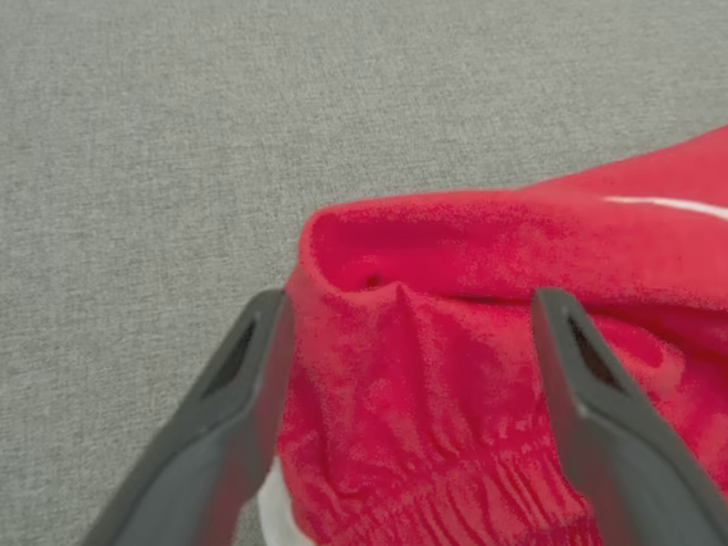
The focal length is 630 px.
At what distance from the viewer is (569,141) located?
226 millimetres

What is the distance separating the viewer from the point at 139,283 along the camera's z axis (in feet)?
0.624

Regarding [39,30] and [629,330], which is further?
[39,30]

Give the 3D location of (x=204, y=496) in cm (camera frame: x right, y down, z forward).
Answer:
(-1.8, 2.5, 7.2)

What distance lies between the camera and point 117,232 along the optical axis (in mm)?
200

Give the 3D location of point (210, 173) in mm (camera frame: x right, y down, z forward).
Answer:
(-51, -33, 214)

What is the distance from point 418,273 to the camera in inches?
5.56

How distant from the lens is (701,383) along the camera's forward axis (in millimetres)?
143

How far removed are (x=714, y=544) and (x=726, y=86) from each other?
248 mm

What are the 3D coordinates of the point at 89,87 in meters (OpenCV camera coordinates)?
(-0.101, -0.068, 0.239)

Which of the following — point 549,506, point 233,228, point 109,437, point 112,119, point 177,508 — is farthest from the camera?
point 112,119

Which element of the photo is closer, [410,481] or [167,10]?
[410,481]

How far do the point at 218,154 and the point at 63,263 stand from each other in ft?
0.197

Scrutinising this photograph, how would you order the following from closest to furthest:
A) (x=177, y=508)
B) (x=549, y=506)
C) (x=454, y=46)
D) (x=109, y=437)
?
(x=177, y=508) → (x=549, y=506) → (x=109, y=437) → (x=454, y=46)

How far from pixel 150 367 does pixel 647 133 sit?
191mm

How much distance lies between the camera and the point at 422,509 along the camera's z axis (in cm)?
13.5

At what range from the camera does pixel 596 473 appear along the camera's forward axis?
0.244ft

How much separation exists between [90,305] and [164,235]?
0.030 meters

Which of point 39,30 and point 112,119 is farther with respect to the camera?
point 39,30

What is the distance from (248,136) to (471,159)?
7.9 centimetres

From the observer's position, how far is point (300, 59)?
0.827 feet

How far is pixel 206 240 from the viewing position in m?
0.199
